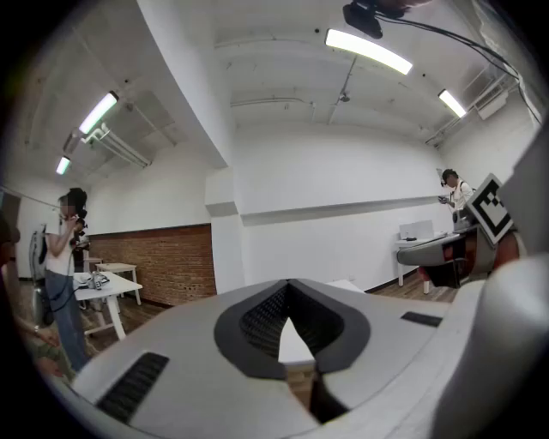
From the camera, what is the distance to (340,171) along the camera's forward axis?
1.690 meters

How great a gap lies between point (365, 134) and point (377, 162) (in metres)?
0.606

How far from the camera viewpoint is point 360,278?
5.218 ft

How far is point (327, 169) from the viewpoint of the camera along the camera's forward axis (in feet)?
5.528

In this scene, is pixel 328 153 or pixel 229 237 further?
pixel 328 153

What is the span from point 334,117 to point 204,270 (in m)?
3.089

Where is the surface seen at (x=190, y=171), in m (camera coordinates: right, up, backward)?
(-1.316, 0.714, -1.692)

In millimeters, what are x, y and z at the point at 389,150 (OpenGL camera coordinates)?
(2102, 1291, -1820)

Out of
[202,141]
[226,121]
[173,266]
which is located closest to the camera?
[202,141]

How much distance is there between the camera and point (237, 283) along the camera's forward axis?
1414mm

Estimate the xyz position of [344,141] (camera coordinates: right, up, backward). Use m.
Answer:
(1.086, 1.264, -1.780)

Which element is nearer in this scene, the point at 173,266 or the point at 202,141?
the point at 202,141

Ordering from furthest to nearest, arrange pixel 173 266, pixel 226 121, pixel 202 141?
pixel 173 266 > pixel 226 121 > pixel 202 141

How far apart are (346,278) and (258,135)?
7.923 feet

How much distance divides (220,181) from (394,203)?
270.9 centimetres

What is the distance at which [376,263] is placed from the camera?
1.625m

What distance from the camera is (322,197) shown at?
1.625 meters

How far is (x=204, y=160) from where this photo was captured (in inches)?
67.84

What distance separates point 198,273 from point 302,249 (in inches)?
57.87

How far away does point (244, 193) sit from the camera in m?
1.585

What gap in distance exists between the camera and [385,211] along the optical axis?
1.753 m

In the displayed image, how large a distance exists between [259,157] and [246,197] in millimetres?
601

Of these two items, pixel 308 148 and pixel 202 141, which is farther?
pixel 308 148
